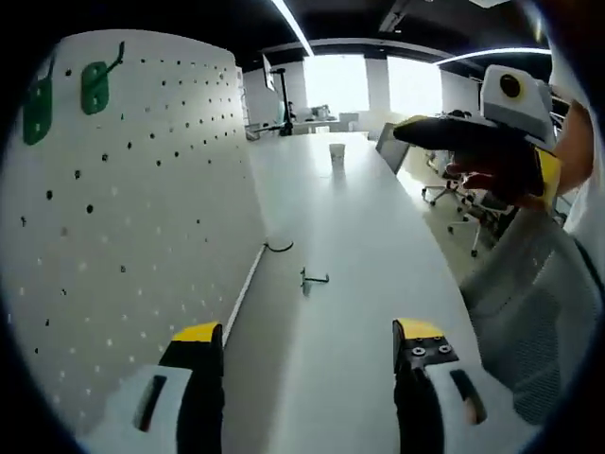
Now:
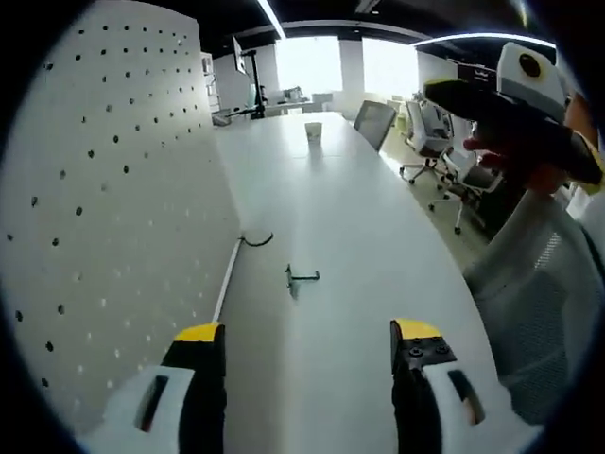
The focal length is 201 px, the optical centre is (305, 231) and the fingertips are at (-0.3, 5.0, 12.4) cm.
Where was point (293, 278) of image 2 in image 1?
[306, 279]
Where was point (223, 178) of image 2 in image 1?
[255, 190]
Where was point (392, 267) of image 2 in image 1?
[395, 276]
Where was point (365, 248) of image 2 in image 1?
[373, 259]
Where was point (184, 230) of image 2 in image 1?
[208, 232]
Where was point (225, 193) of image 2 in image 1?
[255, 203]
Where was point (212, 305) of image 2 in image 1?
[230, 306]
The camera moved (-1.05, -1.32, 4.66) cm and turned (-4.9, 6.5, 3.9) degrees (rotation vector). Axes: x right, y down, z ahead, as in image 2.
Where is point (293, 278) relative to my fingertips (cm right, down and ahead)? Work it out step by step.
Same point in image 1: (306, 279)
Lens distortion: small
With the camera's turn undone = (306, 279) rotated by (4.9, -6.5, -3.9) degrees = (286, 262)
Parallax in y = 262 - 278 = -16 px
Pixels from centre = 262 - 231 = 31 px
Depth = (focal length × move down - pixels from centre × move ahead) / parallax = (201 × (-1.32) - 31 × 4.66) / (-16) = (-265.32 - 144.46) / (-16) = -409.78 / (-16) = 25.6 cm
Right of the camera ≈ -1.7 cm
Down from the camera ≈ 6.1 cm
From the fingertips = (right, down, depth) - fingertips = (-1.7, 6.1, 25.6) - (-0.3, 5.0, 12.4) = (-1.4, 1.1, 13.2) cm
If I closed now, would that point be between the fingertips? no
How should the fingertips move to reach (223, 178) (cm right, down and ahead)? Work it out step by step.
Same point in image 1: (255, 190)
Lens distortion: small
With the camera's turn undone = (255, 190) rotated by (4.9, -6.5, -3.9) degrees = (225, 174)
Parallax in y = 174 - 178 = -4 px, too small to triangulate
Depth ≈ 27.5 cm
Right of the camera ≈ -12.3 cm
Down from the camera ≈ -7.9 cm
From the fingertips = (right, down, depth) - fingertips = (-12.3, -7.9, 27.5) - (-0.3, 5.0, 12.4) = (-12.0, -12.9, 15.1) cm
If I closed now, would that point be between the fingertips? no
